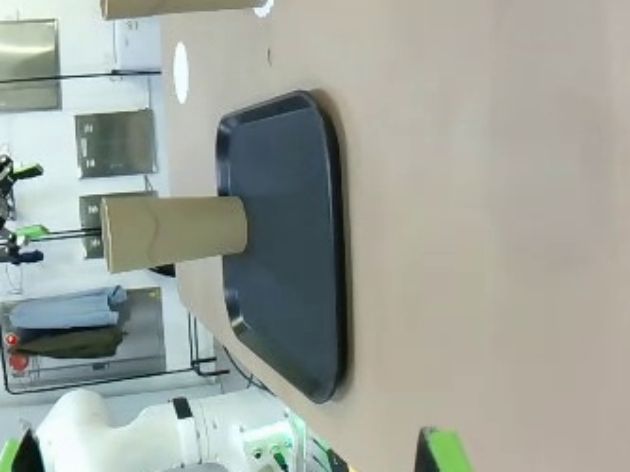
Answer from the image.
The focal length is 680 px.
**Question:** Range to the surface at (151, 312)? In m, please.
**Answer:** About 4.41 m.

**Question:** Tell me how far into the scene the surface at (27, 340) sits, measured from the camera. In m, please.
**Answer:** About 3.96 m.

**Question:** Which is closer to the camera if you compare the surface at (136, 410) and the surface at (353, 416)?
**Answer:** Going with the surface at (353, 416).

**Question:** I need to know which is nearer the camera, the surface at (72, 350) or the surface at (148, 216).
**Answer:** Looks like the surface at (148, 216).

**Question:** Depth to the surface at (78, 40), please. In m, please.
**Answer:** Approximately 4.17 m.

**Question:** Measure the straight-line distance from the surface at (353, 416) to the surface at (136, 410). In m, please.
**Answer:** roughly 4.13 m

